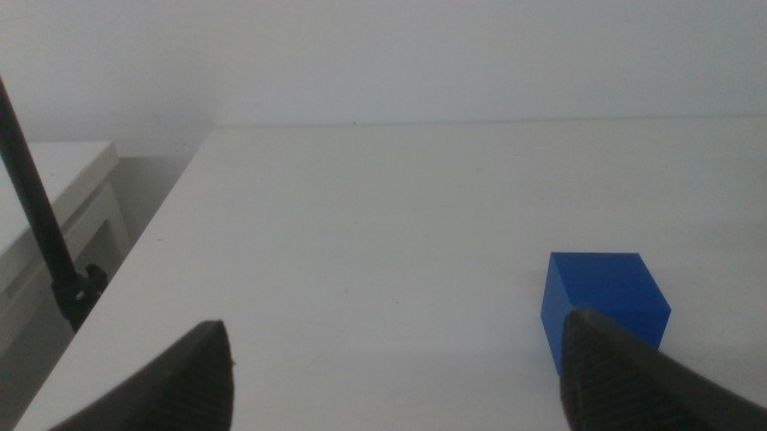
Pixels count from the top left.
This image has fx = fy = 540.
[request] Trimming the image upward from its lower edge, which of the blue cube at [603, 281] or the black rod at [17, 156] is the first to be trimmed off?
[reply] the blue cube
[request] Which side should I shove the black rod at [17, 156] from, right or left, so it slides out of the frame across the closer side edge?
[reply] right
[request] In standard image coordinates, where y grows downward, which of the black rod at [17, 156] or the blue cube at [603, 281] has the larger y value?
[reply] the blue cube
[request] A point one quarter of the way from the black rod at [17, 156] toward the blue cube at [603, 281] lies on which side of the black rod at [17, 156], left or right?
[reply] right
